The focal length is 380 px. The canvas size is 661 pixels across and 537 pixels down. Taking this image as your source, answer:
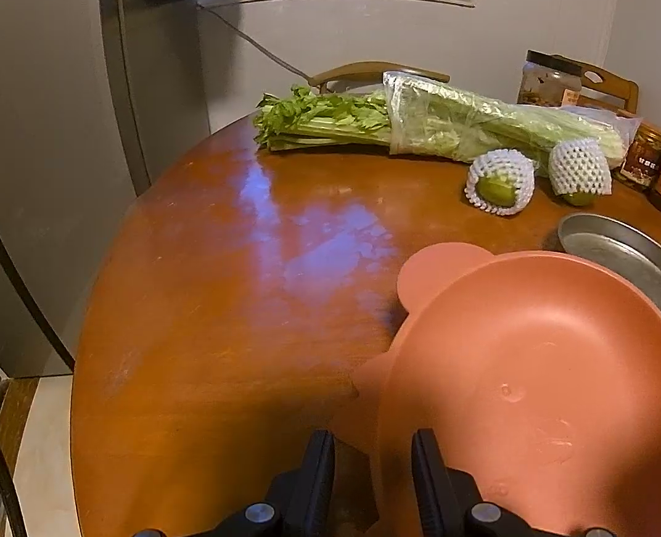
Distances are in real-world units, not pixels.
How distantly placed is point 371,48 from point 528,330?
1294mm

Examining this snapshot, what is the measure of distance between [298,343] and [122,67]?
2.400ft

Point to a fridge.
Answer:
(10, 158)

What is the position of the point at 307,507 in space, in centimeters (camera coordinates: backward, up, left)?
(-7.2, -5.2, 0.6)

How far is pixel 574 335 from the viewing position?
0.137 m

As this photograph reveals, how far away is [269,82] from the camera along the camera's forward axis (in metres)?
1.203

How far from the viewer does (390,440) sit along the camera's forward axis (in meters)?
0.110

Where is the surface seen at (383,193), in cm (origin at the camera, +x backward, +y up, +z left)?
(-31.2, 6.3, -4.3)

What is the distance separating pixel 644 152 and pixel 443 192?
31.6 centimetres

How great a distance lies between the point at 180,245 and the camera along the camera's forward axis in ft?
0.865

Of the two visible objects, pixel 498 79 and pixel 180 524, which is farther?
pixel 498 79

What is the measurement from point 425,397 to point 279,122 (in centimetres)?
29.7

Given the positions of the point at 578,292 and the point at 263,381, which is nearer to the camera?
the point at 578,292

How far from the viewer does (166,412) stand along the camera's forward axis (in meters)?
0.156

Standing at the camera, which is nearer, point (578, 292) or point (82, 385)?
point (578, 292)

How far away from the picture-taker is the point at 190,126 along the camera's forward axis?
1.071 metres

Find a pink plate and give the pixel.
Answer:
(546, 405)

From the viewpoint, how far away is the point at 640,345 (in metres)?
0.118

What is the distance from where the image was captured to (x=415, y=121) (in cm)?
34.1

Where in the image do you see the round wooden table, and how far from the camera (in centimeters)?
[232, 343], 18.8 centimeters
